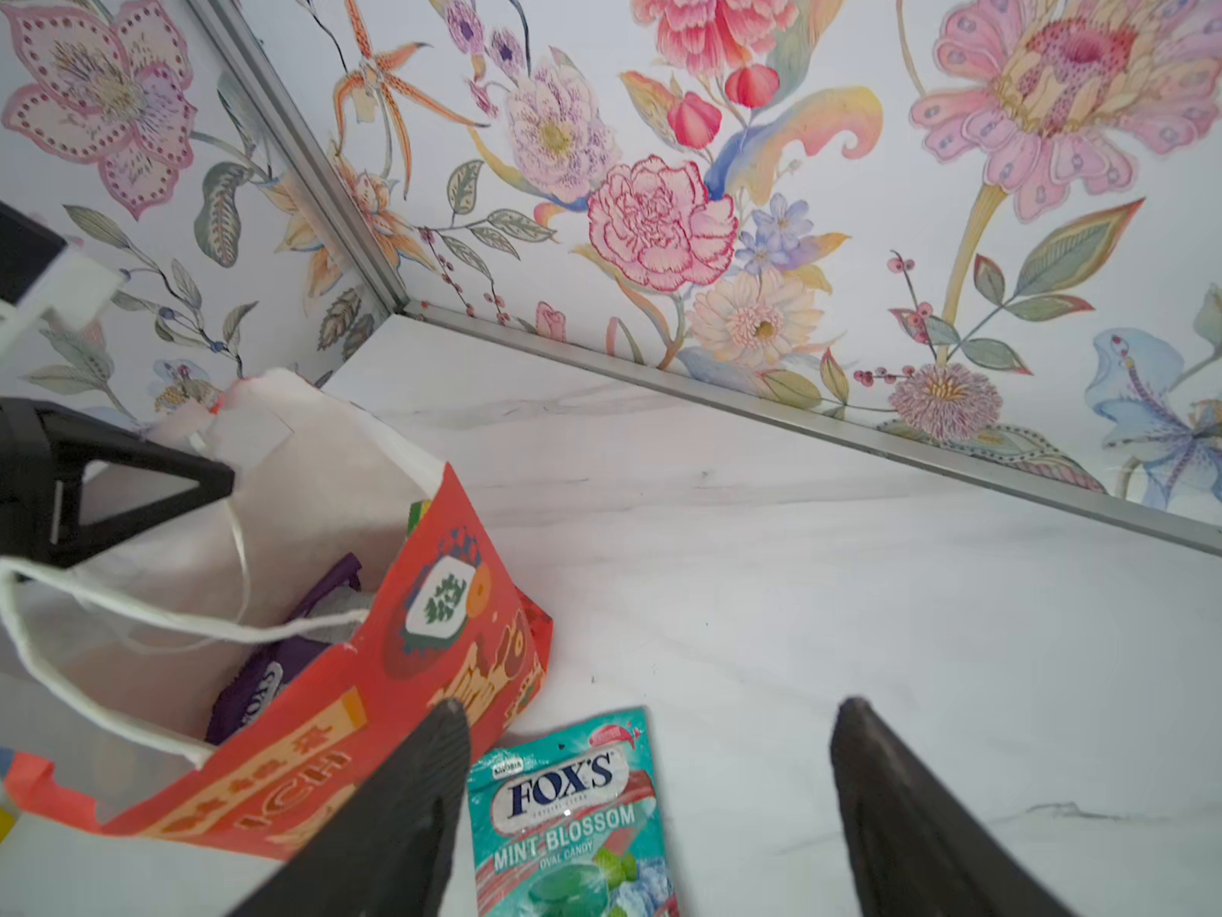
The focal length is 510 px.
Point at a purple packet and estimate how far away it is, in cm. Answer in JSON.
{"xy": [313, 604], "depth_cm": 37.2}
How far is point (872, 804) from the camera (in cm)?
8.0
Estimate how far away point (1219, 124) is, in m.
0.28
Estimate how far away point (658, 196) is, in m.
0.46
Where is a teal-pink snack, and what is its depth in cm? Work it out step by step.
Location: (566, 810)
Edge pixels: (473, 831), (661, 811)
Size in pixels = √((661 − 473)² + (831 − 811)²) = 189 px
True size ≈ 13.2 cm
Distance = focal length × true size ÷ size in pixels = 510 × 13.2 ÷ 189 = 35.6 cm
